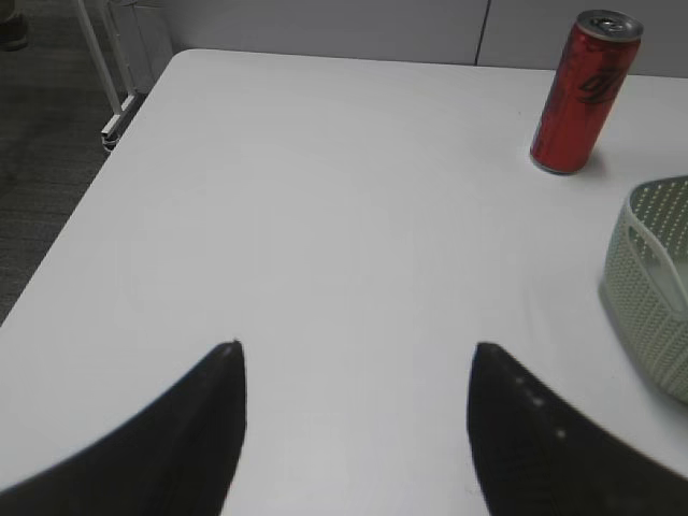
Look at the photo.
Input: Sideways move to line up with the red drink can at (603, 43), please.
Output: right: 203 millimeters
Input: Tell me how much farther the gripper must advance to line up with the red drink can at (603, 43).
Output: roughly 359 millimeters
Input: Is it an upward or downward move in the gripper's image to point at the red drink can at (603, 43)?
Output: up
